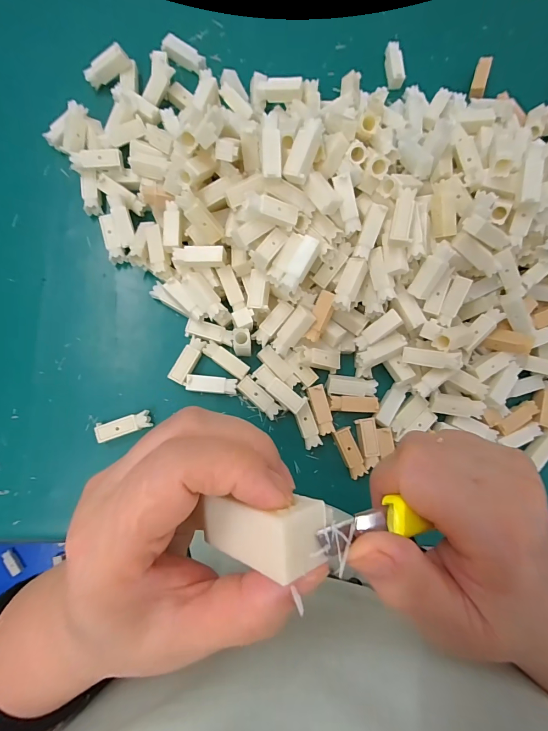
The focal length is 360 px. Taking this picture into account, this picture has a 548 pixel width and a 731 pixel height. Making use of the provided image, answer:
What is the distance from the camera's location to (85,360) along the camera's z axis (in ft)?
1.48

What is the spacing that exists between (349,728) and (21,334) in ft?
1.64

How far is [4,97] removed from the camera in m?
0.49

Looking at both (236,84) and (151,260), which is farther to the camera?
(236,84)

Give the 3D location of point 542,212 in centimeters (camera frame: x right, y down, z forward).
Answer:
(32.0, -18.2, 42.6)

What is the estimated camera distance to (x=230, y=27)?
1.764ft

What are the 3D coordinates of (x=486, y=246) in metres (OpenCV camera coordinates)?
(0.254, -0.142, 0.428)

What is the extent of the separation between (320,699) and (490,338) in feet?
1.44

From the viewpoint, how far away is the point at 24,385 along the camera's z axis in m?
0.44

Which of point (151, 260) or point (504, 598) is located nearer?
point (504, 598)

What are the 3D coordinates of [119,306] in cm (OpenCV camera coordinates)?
(-19.8, -7.5, 46.0)

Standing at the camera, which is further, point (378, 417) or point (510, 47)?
point (510, 47)

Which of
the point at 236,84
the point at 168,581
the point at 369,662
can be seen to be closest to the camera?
the point at 168,581

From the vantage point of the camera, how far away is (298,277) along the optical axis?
39.3cm

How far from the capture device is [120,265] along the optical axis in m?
0.47

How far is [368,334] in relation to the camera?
0.44 metres

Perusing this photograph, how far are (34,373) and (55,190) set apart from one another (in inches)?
9.68

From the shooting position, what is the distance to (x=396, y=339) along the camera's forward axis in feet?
1.47

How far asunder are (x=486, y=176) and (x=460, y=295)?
0.446 feet

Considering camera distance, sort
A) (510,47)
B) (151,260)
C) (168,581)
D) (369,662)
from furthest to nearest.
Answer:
(510,47) > (151,260) > (369,662) > (168,581)

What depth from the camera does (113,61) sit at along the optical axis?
1.567 ft

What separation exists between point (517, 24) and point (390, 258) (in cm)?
50.3

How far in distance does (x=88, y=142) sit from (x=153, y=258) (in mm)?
195
